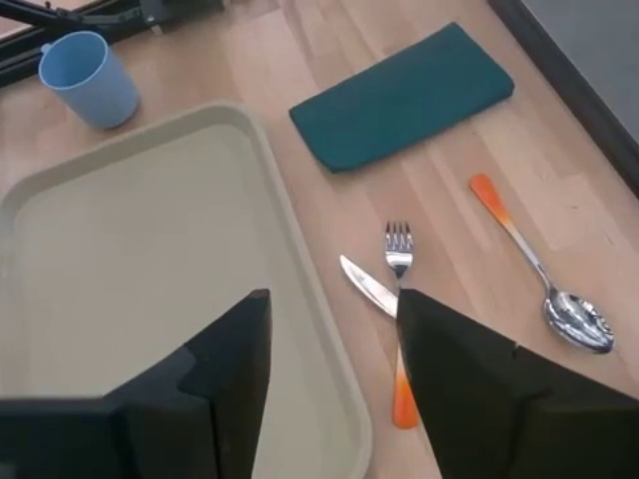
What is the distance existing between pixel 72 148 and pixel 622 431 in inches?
25.07

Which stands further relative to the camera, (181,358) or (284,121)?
(284,121)

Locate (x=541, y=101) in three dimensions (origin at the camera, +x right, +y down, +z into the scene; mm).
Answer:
(247, -154, 493)

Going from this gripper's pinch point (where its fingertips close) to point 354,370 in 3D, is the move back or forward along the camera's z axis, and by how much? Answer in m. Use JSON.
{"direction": "forward", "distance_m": 0.302}

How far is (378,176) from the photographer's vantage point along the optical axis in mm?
483

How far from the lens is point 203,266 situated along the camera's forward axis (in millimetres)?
467

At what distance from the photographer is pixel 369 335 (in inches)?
16.61

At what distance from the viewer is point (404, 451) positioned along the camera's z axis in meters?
0.383

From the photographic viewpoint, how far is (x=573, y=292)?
16.37 inches

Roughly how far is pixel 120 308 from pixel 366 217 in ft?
0.942

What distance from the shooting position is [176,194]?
1.653 feet

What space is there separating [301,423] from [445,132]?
1.133 ft

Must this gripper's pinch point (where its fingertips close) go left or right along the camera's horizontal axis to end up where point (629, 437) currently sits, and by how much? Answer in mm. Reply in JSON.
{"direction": "right", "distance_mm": 26}

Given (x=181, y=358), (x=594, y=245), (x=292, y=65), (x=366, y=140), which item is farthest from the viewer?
(x=292, y=65)

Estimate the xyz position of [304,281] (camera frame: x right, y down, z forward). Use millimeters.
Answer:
(-16, 43, 442)

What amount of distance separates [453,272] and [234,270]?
0.225 meters

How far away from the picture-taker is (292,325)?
433 mm

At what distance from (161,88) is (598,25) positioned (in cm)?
163.3

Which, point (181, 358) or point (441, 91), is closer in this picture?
point (181, 358)

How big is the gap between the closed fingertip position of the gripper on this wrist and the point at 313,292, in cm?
32.4

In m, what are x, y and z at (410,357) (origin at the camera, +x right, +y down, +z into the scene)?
(0.020, 0.026, 0.097)

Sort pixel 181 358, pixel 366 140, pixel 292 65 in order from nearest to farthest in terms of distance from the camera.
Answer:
pixel 181 358 → pixel 366 140 → pixel 292 65

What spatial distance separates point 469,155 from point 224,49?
353 millimetres

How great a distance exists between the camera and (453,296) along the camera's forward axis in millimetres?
427

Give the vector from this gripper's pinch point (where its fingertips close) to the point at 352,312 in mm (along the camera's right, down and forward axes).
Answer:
(28, 54, 322)

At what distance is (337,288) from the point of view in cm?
44.3

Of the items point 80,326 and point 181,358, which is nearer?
point 181,358
